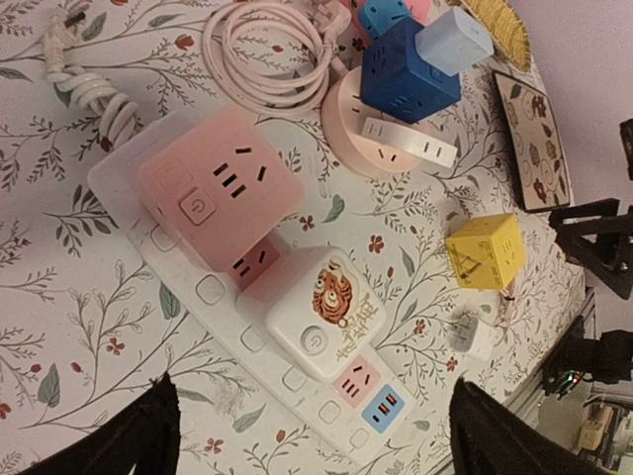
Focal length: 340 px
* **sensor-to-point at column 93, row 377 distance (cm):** 18
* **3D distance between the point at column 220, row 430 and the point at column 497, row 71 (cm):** 54
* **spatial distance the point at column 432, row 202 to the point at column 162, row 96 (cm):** 27
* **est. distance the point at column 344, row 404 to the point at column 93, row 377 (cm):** 18
